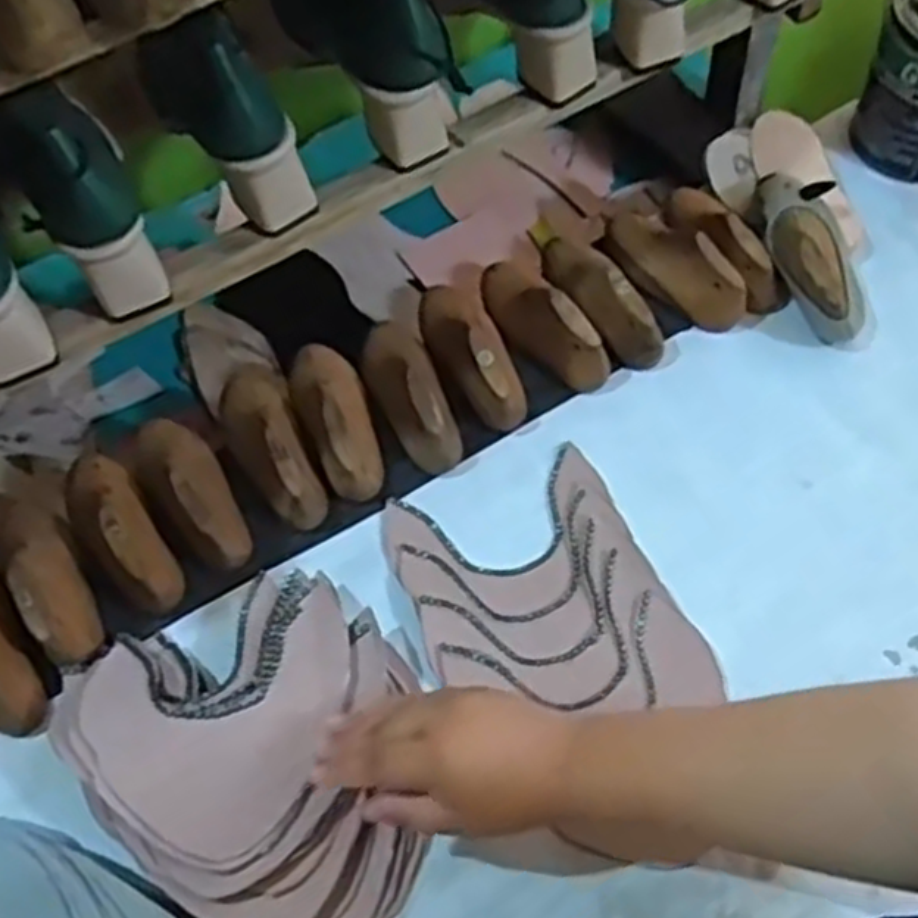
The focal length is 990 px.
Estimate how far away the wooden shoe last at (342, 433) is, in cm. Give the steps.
Edge pixels: (306, 346), (373, 500)
True span ≈ 12.4 cm
Span in the image = √((373 − 306)² + (500 − 346)²) = 168 px
Depth = focal length × true span / span in the image = 990 × 12.4 / 168 = 73.1 cm
